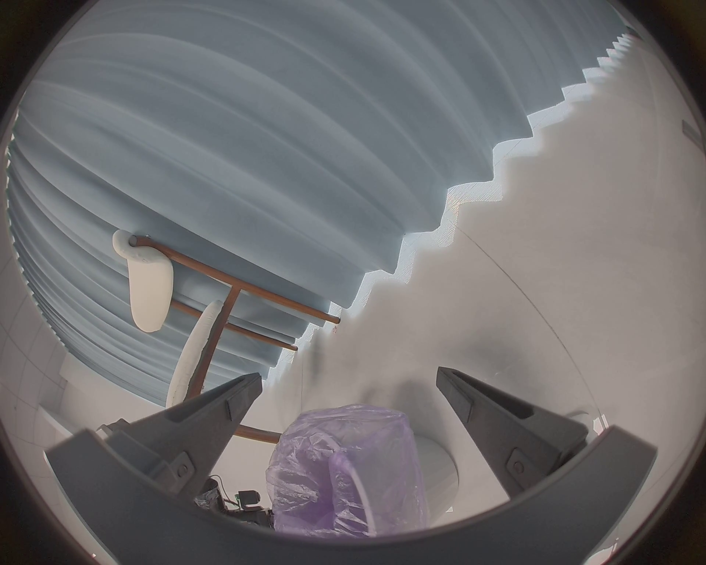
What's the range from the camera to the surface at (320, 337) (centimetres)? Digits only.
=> 76.5
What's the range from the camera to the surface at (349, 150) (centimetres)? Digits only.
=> 35.1
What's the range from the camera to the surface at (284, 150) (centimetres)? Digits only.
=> 37.3
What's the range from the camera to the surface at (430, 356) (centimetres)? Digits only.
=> 37.3
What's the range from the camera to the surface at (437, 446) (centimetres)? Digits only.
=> 26.1
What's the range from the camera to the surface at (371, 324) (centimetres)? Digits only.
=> 56.7
